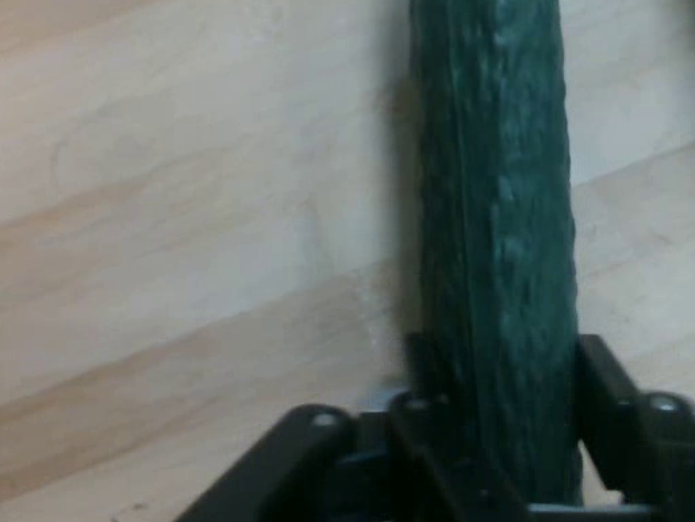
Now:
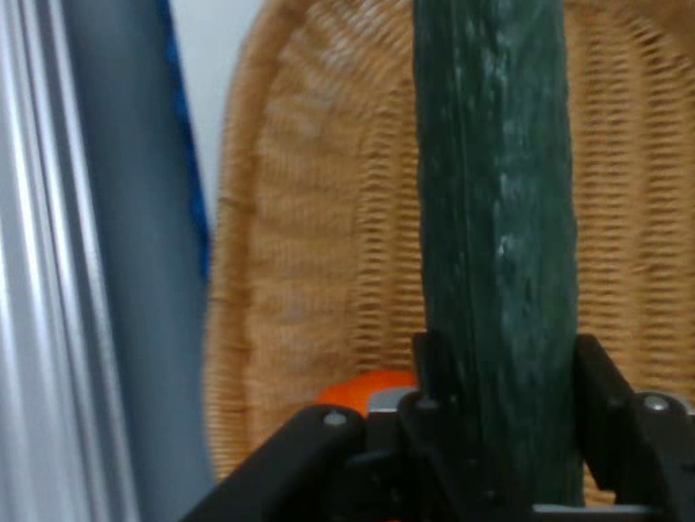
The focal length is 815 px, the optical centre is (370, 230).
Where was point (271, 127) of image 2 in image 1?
out of view
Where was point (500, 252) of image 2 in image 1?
moved
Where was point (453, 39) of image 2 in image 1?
moved
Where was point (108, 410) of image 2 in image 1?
out of view
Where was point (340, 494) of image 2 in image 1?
moved
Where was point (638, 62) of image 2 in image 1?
out of view
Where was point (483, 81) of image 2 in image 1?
moved
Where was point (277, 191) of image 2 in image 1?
out of view
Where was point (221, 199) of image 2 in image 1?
out of view
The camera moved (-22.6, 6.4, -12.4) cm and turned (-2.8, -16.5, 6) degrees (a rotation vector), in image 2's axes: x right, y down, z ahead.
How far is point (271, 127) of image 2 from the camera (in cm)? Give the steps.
Match in image 1: out of view, so can't triangulate
Estimated depth ≈ 40.5 cm
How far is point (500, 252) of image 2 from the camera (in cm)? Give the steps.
Match in image 1: it moved, so can't triangulate
Estimated depth ≈ 15.4 cm
